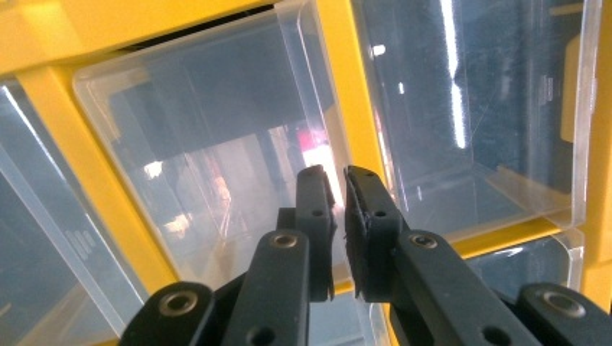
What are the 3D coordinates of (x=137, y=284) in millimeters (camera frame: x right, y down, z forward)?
(-69, 46, 128)

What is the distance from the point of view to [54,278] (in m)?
0.14

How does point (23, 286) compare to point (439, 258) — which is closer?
point (439, 258)

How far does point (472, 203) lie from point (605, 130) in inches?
2.19

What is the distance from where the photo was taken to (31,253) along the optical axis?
132mm

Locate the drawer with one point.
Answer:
(217,144)

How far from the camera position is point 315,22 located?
0.321 ft

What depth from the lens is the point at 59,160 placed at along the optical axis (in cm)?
10.8

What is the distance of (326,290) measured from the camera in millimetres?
80

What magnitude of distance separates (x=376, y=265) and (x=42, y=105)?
0.370ft

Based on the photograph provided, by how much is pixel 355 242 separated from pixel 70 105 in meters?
0.10

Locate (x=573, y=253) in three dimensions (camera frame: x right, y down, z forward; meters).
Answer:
(0.125, 0.038, 0.145)

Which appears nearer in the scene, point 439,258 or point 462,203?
point 439,258

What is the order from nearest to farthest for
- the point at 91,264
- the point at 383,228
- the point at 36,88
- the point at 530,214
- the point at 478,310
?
1. the point at 478,310
2. the point at 383,228
3. the point at 36,88
4. the point at 91,264
5. the point at 530,214

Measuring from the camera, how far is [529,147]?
139mm

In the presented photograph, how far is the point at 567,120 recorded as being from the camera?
12.6 centimetres

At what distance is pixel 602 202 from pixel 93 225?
0.20 m

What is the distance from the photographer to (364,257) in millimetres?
79
